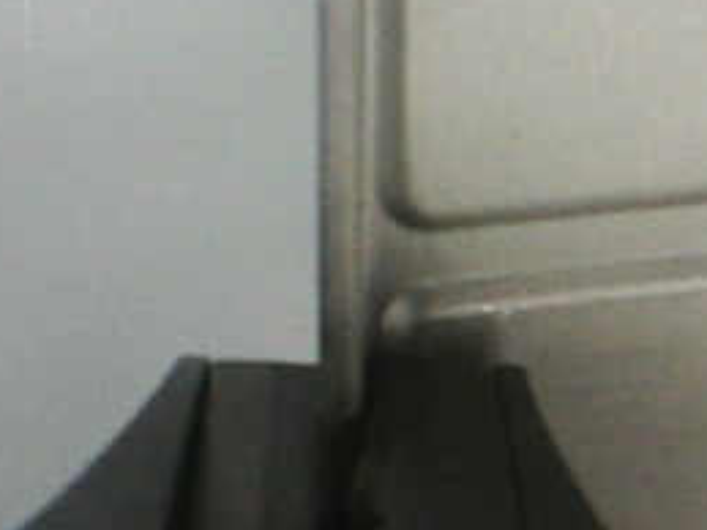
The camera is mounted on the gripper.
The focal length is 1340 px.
- How far off is the point at (388, 143) from whoever took this picture (inches)?
- Around 4.5 inches.
- Depth reading at the point at (648, 132) (inches)?
- Around 4.8 inches.
- The point at (492, 230) is how far from the point at (503, 176) (inches)?
- Around 0.2 inches.
- Along the viewing direction, how far away is the point at (664, 506) (inches)?
- Around 5.6 inches.
- From where this photo was taken, how far away is the point at (656, 290) (inches)?
- Around 5.1 inches.
- Range to the point at (492, 230) (inches)?
- Around 4.8 inches.
